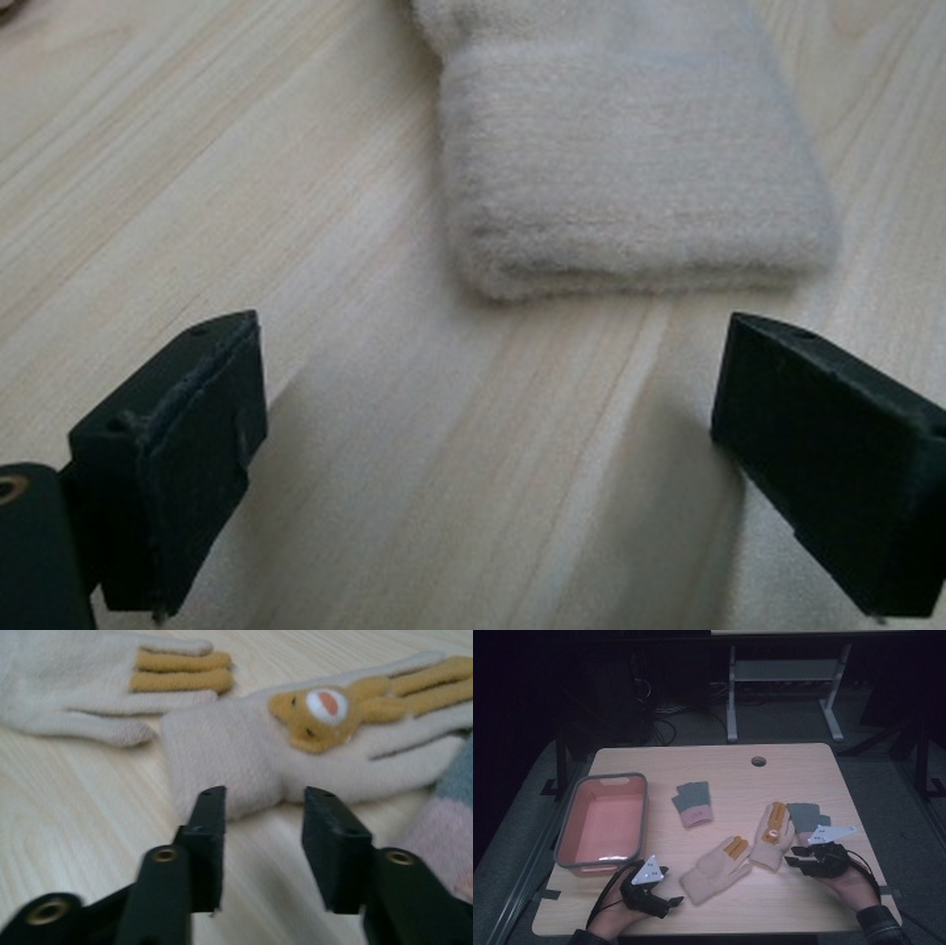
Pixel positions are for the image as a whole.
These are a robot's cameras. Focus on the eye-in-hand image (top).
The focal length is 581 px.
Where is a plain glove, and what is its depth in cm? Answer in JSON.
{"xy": [622, 136], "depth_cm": 10.9}
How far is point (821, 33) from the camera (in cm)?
15.4
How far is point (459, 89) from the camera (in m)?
0.112
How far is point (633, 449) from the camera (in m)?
0.102
